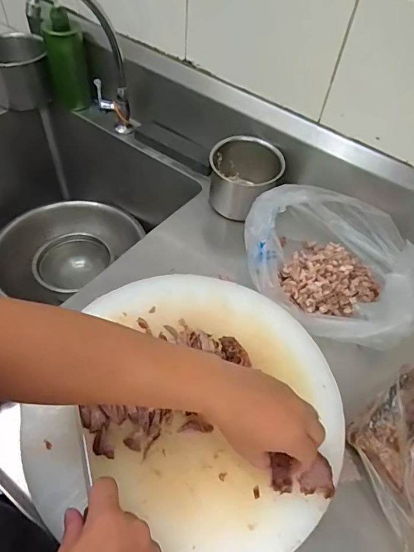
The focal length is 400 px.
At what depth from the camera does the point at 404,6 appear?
0.56 m

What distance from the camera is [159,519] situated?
37.4cm

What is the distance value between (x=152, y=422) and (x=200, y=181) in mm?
567

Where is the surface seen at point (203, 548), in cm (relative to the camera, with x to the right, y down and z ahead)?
(-0.3, 25.4, 36.0)

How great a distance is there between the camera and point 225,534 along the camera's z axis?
371 millimetres

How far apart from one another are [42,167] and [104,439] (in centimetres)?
75.7

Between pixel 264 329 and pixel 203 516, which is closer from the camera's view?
pixel 203 516

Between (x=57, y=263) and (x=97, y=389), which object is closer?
(x=97, y=389)

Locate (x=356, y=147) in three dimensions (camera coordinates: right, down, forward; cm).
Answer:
(26.1, -22.3, 70.6)

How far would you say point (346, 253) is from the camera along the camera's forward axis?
721 mm

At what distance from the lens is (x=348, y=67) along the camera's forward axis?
0.65 metres

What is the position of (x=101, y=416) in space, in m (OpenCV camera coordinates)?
(-0.113, 0.151, 0.422)

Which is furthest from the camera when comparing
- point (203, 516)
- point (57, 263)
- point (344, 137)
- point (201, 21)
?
point (57, 263)

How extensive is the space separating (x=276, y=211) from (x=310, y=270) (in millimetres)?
123

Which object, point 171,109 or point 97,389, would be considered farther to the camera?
point 171,109

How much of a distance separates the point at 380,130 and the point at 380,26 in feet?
0.48

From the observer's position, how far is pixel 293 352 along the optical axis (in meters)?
0.51

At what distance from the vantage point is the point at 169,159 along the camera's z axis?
88.7 centimetres

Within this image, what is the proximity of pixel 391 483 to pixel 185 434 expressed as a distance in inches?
9.77

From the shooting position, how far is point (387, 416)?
1.531 ft

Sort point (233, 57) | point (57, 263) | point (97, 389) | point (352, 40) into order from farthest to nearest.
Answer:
point (57, 263) → point (233, 57) → point (352, 40) → point (97, 389)

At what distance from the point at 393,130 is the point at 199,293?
16.52 inches

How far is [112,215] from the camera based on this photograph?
1114mm
